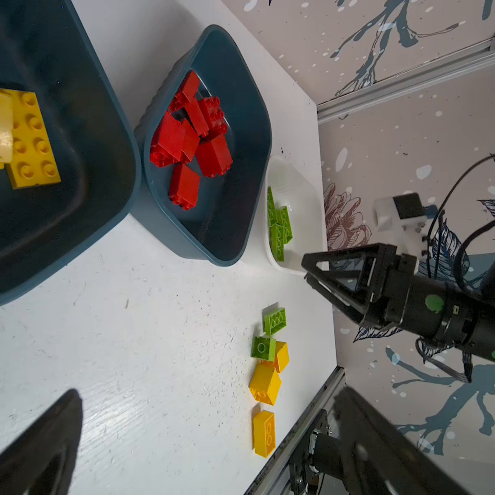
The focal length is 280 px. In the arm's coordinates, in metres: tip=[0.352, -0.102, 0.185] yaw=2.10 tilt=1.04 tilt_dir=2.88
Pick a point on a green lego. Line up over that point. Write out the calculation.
Green lego: pixel (263, 346)
Spot straight below the gripper: (19, 348)
Error right in the picture ~ 0.332 m
Error up in the picture ~ -0.038 m
Picture right, in the arm's axes = (cos(yaw), sin(yaw)) = (cos(2.10), sin(2.10)) = (-0.505, 0.863)
Picture up, in the arm's axes = (-sin(yaw), cos(yaw)) = (-0.863, -0.505)
Move = error right * picture right + error up * picture up = 0.332 * (-0.505, 0.863) + (-0.038) * (-0.863, -0.505) = (-0.135, 0.306) m
New position = tip + move = (0.352, -0.102) + (-0.135, 0.306) = (0.217, 0.204) m
Length of the move = sqrt((-0.135)**2 + 0.306**2) = 0.334 m
Lined up to begin with (within 0.02 m)? 0.334 >= 0.02, so no
